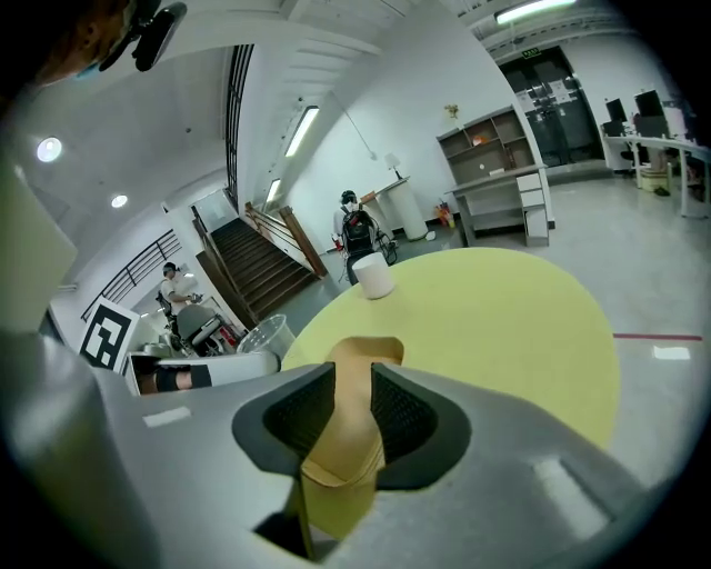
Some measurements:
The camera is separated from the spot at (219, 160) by four hundred eleven centimetres.
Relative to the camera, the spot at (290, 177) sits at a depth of three hundred seventy-nine centimetres.
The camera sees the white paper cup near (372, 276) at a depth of thirty-eight centimetres.
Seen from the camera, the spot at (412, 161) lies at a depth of one hundred seventy-nine centimetres.
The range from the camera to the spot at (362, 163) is two hundred thirty centimetres.
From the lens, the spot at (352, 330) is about thirty-five centimetres away.
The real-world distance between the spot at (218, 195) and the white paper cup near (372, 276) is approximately eight hundred twenty-five centimetres.
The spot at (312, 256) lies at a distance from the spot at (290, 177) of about two hundred seventy-five centimetres.
